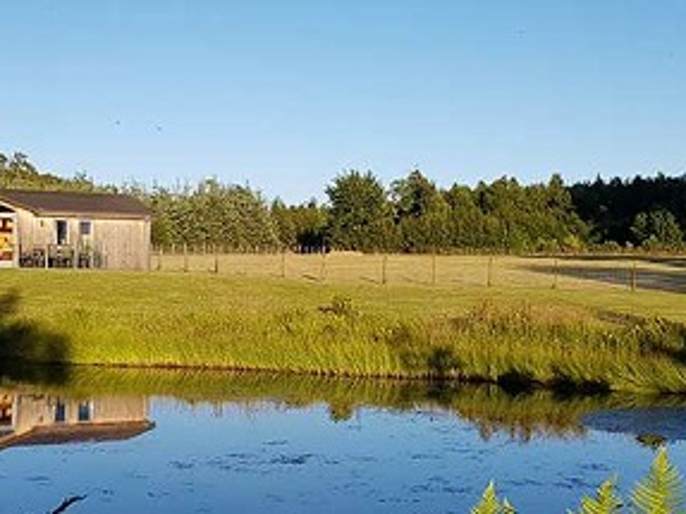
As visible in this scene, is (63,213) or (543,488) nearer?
(543,488)

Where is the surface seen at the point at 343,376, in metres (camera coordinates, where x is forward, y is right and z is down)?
(24.70, 0.00, 2.27)

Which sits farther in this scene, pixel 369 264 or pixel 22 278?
pixel 369 264

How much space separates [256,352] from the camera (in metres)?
25.6

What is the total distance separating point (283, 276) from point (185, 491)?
104 ft

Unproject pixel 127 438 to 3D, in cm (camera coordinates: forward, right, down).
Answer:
(1837, -304, 257)

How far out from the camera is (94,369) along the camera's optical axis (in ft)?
83.0

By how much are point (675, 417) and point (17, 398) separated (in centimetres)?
1051

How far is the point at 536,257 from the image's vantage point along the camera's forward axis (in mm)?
76448

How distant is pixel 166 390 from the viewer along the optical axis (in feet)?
74.4

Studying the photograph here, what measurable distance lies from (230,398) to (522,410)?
4874mm

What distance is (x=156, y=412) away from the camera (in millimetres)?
20498

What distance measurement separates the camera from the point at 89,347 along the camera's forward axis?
2635 cm

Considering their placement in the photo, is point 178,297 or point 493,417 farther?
point 178,297

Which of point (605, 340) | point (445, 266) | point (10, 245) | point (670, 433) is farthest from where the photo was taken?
point (445, 266)

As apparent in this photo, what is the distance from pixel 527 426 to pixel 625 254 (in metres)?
58.3

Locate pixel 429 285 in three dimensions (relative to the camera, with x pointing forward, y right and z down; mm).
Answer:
(42800, 2837, 947)

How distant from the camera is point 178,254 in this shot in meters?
68.3

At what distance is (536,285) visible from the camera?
43.7m

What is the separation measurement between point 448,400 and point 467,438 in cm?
369

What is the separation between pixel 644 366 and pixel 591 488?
9113mm

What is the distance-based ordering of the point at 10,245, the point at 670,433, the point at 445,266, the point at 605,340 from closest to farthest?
the point at 670,433
the point at 605,340
the point at 10,245
the point at 445,266

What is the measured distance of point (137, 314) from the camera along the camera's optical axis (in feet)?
92.8
